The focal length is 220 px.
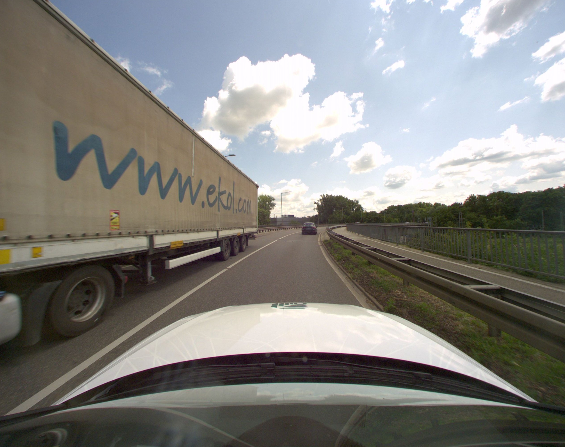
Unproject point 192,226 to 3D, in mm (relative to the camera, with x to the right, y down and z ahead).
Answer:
(-2432, 85, 5918)

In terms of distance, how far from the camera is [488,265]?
225 inches

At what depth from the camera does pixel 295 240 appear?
737 inches

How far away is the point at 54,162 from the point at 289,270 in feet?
19.4

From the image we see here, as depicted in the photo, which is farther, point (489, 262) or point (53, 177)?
point (489, 262)

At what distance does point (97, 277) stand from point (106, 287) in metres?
0.20

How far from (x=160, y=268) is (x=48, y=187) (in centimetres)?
311

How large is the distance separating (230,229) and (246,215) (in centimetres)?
266

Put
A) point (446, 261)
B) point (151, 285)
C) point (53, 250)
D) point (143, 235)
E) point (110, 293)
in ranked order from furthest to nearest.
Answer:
point (446, 261)
point (151, 285)
point (143, 235)
point (110, 293)
point (53, 250)

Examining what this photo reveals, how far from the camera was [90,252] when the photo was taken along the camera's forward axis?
10.1ft

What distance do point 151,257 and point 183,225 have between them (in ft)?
3.31

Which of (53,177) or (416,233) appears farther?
(416,233)

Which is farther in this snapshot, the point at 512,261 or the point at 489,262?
the point at 489,262

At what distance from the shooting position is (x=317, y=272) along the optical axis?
6781 millimetres

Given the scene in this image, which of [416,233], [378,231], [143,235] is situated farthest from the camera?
[378,231]

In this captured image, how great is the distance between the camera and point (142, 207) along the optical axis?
4.09m

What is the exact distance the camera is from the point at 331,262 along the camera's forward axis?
8295 mm

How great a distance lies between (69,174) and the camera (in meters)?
2.82

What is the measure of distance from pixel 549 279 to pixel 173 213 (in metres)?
8.02

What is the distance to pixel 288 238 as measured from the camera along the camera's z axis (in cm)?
2091

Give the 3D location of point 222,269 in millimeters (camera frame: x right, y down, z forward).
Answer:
(-2085, 1569, 7583)

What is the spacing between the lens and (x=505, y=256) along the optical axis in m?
5.24

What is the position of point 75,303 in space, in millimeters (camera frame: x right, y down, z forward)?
(-2662, 1011, 2836)
